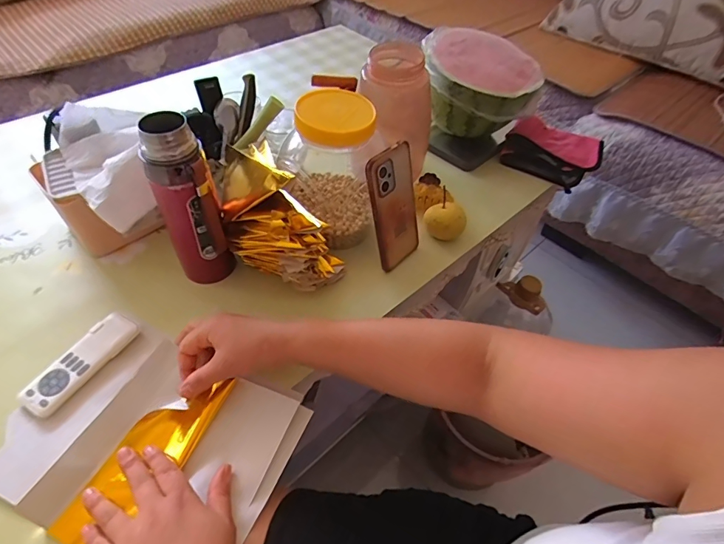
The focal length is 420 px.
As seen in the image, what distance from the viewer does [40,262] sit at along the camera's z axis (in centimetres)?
56.3

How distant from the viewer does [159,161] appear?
1.388ft

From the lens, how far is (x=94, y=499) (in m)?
0.378

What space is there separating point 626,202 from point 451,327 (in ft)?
2.891

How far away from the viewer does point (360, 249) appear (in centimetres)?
60.1

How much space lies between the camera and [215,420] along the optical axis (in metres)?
0.440

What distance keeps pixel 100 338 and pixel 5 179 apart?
39.4 centimetres

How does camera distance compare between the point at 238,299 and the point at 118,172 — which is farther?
the point at 238,299

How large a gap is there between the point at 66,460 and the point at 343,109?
46.7 centimetres

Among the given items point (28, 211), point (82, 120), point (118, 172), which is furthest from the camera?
point (28, 211)

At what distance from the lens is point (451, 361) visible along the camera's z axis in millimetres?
390

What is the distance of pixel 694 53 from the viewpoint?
1.154 meters

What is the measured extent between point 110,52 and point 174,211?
1031 millimetres

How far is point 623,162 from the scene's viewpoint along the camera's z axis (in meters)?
1.009

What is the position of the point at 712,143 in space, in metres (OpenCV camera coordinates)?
(0.806, -0.295, 0.958)

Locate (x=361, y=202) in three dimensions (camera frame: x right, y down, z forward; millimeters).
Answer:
(-1, -101, 605)

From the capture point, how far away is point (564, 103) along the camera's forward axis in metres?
1.133

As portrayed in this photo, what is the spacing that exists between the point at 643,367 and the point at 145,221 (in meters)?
0.589

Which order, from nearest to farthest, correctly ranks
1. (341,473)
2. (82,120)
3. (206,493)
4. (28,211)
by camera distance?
(206,493) → (82,120) → (28,211) → (341,473)

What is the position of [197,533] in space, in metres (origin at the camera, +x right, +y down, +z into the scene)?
(-0.133, 0.211, 0.336)

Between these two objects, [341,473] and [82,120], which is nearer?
[82,120]

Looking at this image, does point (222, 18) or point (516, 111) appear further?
point (222, 18)
